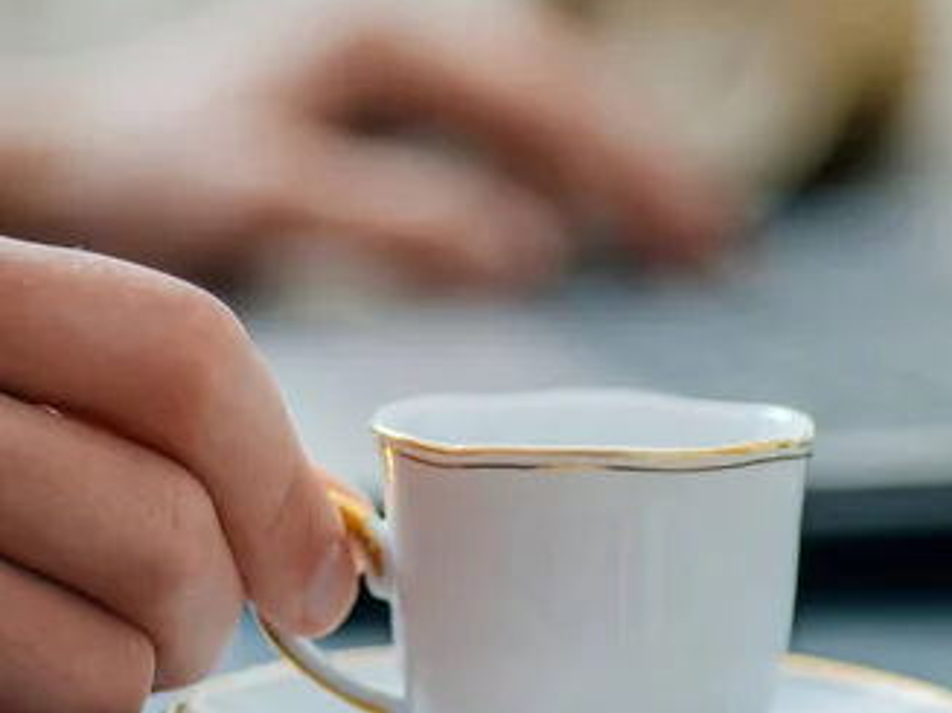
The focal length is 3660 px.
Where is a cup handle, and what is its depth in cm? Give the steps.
Location: (377, 586)
Endpoints: (342, 699), (356, 496)
Size in the image = √((356 − 342)² + (699 − 496)²) = 203 px
Actual size ≈ 2.9 cm
Distance = focal length × actual size / size in the image = 3660 × 2.9 / 203 = 52.3 cm
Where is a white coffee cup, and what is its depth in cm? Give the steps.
Location: (580, 583)
Endpoints: (272, 630), (796, 560)
Size in the image = √((796 − 272)² + (630 − 560)²) = 529 px
Actual size ≈ 7.3 cm
Distance = focal length × actual size / size in the image = 3660 × 7.3 / 529 = 50.5 cm
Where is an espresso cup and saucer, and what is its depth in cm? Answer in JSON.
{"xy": [586, 664], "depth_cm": 50.7}
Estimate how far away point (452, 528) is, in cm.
50.8
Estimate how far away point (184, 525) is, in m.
0.48
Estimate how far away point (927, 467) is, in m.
0.69
